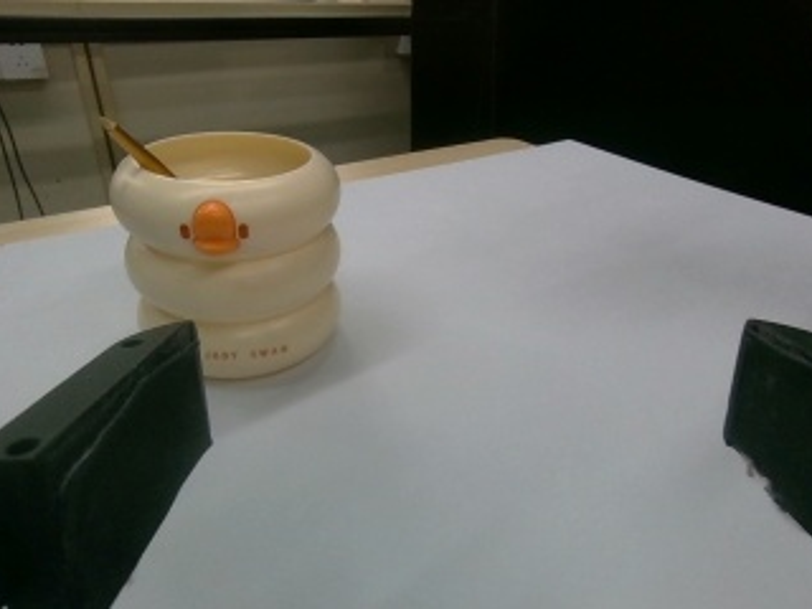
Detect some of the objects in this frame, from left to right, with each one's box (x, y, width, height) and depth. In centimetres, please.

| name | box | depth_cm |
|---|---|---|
| brown wooden stick | [102, 117, 73, 61] | 22.1 |
| cream duck pen holder | [104, 122, 236, 256] | 22.0 |

